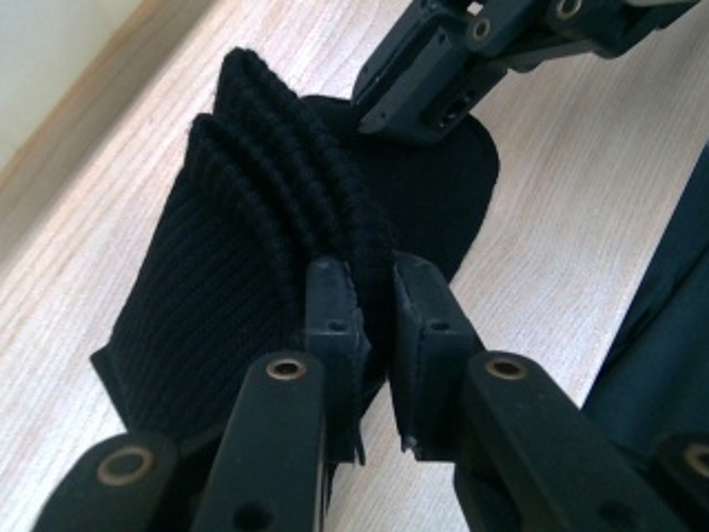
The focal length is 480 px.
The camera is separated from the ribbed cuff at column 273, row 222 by 91 mm.
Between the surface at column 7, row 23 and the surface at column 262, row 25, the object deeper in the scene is the surface at column 262, row 25.
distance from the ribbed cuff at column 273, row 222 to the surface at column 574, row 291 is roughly 136 mm
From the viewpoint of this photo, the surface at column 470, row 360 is 73 mm away.
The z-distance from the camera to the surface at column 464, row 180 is 165 mm.
